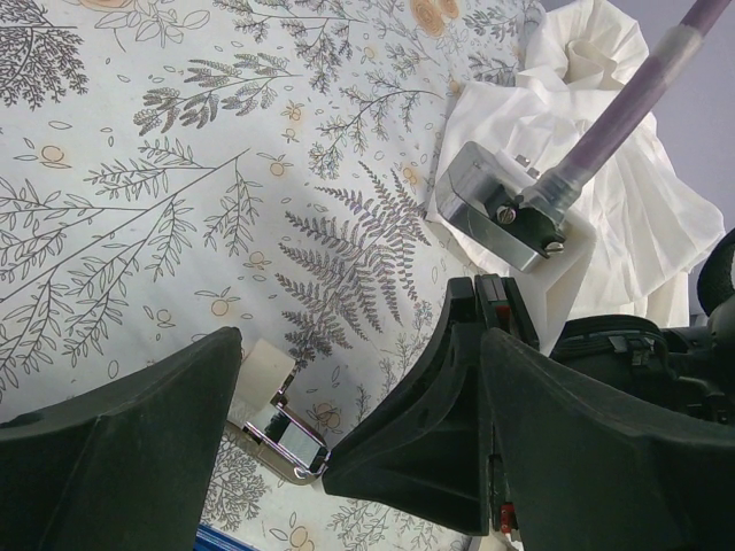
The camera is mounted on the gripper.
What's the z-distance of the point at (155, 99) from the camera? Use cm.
It's 22.1 cm away.

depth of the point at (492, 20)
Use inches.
Roughly 17.7 in.

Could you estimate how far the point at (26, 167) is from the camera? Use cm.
18.2 cm or so.

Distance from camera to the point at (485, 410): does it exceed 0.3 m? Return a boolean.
false

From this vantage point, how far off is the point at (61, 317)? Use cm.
Close to 17.9 cm.

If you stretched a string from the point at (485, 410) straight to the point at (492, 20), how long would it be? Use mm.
I get 431 mm.

